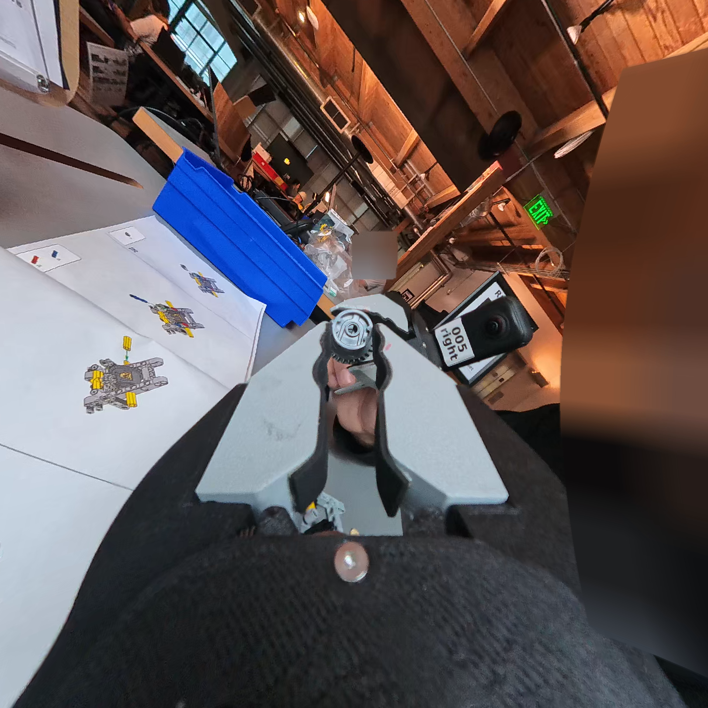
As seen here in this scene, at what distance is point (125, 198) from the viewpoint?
16.03 inches

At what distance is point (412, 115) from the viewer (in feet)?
11.72

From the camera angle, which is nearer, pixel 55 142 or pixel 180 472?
pixel 180 472

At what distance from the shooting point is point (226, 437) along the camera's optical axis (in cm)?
7.7

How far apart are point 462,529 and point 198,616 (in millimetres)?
47

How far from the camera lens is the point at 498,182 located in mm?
3656

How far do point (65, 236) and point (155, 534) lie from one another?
32.3cm

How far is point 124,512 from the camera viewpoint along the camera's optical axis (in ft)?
0.20

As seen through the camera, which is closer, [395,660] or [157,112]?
[395,660]

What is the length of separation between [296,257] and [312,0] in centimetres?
647.3

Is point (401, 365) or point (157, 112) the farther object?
point (157, 112)

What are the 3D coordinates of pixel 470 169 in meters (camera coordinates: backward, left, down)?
(-3.706, -1.451, -2.298)

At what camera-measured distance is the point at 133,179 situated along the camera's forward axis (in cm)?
48.0

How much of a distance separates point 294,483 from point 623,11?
3824 mm

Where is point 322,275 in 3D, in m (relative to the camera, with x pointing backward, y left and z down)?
(-0.681, 0.071, -0.180)

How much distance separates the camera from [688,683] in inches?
8.37

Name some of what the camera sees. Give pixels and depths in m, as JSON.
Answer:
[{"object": "blue bin", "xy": [237, 233], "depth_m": 0.463}, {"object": "counter", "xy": [57, 199], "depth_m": 0.287}, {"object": "open instruction booklet", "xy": [115, 344], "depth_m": 0.203}]

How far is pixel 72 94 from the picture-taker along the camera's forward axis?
30.8 centimetres
